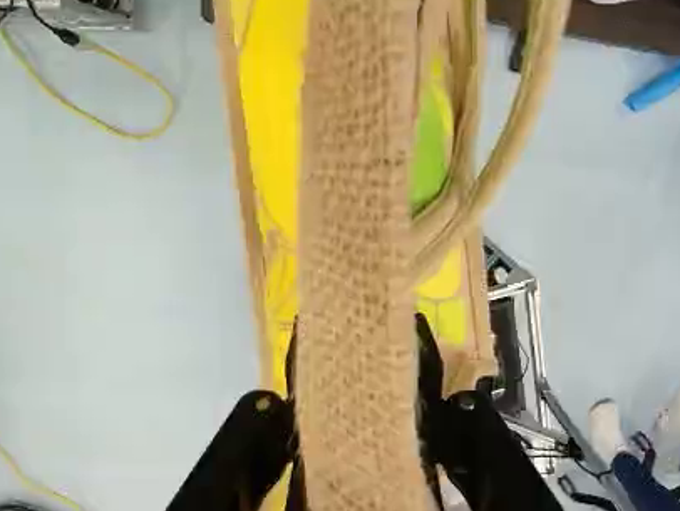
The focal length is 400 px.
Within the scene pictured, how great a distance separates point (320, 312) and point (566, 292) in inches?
62.43

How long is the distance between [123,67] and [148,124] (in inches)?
6.50

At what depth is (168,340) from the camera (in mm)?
1471

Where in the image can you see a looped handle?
(548, 0)

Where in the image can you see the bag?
(357,148)

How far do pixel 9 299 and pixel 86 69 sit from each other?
828 millimetres

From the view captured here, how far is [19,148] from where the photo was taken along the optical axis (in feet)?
3.981

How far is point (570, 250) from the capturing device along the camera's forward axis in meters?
1.366

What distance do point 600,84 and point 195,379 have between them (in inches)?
67.32

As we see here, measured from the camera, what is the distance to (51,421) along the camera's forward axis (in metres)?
1.594

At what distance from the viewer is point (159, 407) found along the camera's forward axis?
1580 millimetres

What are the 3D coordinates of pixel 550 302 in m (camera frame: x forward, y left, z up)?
(1.427, -0.767, -0.168)

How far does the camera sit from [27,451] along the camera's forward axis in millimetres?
1648

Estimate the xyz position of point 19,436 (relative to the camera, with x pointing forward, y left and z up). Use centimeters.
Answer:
(162.0, 124.1, -69.7)

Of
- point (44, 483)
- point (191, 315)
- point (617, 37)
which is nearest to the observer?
point (617, 37)

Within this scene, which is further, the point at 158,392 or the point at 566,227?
the point at 158,392

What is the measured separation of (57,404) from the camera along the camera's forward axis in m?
1.566

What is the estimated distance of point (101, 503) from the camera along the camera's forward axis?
1760mm

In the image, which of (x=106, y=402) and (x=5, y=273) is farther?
(x=106, y=402)
